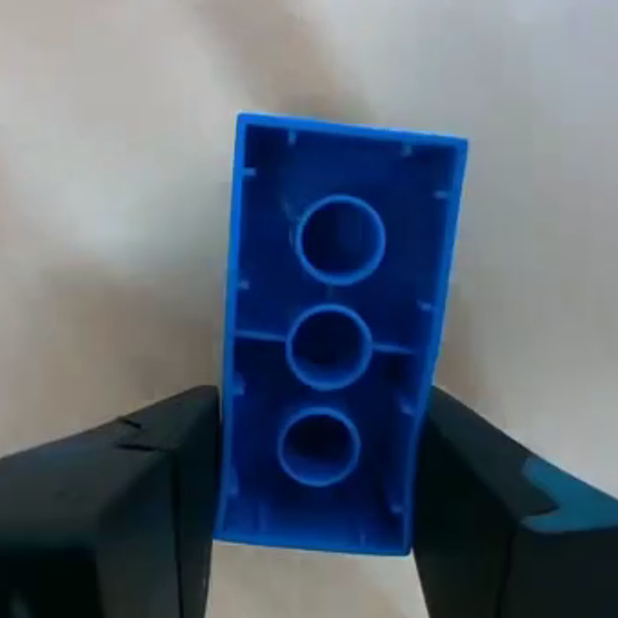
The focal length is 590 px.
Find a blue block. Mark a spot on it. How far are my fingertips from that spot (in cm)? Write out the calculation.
Where the fingertips would meet: pixel (302, 414), depth ≈ 11.0 cm
Blue block: pixel (344, 188), depth ≈ 8.6 cm
Ahead = object depth − fingertip depth = 8.6 − 11.0 = -2.4 cm
Right of the fingertips ≈ 0.4 cm
Down from the fingertips ≈ -3.7 cm
Straight-line distance = √(ahead² + right² + down²) = √((-2.4)² + 0.4² + (-3.7)²) = 4.4 cm
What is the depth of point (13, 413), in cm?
11.8
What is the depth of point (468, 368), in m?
0.110
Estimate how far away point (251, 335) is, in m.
0.088
